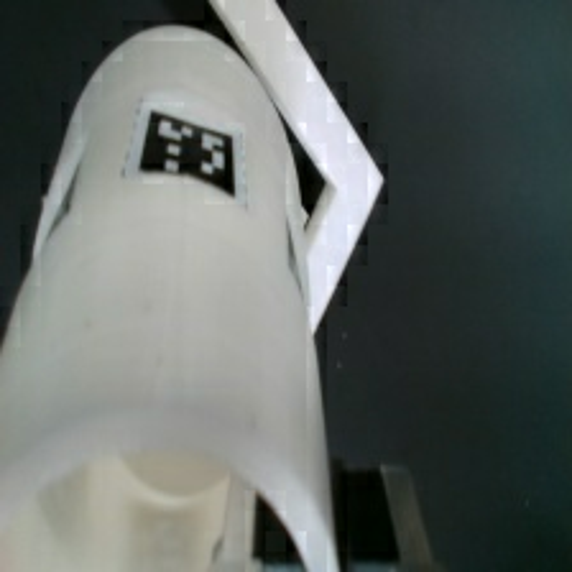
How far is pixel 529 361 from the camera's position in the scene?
28.9 centimetres

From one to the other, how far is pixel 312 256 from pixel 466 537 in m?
0.18

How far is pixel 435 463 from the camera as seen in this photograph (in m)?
0.29

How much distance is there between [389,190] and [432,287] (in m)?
0.05

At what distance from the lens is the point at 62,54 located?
0.23 metres

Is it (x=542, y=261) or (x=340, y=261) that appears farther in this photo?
(x=542, y=261)

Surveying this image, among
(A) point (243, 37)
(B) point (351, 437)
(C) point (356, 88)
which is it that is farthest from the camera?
(B) point (351, 437)

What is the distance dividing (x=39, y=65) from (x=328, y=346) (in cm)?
19.4

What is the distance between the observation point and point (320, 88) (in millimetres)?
219

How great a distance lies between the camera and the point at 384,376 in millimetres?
275

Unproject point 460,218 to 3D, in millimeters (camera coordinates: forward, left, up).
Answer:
(270, -114, 24)

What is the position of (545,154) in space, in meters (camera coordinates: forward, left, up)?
(0.273, -0.172, 0.048)

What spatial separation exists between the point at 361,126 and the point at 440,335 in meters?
0.10

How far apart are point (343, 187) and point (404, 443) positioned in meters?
0.12

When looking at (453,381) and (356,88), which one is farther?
(453,381)

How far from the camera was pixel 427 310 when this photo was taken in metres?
0.27

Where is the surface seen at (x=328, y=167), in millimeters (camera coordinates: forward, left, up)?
(224, -21, 36)

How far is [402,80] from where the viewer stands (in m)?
0.26

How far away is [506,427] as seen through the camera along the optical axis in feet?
0.96

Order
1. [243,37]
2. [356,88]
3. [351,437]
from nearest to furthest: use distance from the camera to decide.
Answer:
1. [243,37]
2. [356,88]
3. [351,437]

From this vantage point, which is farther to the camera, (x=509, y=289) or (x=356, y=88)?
(x=509, y=289)

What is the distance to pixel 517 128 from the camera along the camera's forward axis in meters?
0.27

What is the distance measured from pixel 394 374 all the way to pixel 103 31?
0.22m
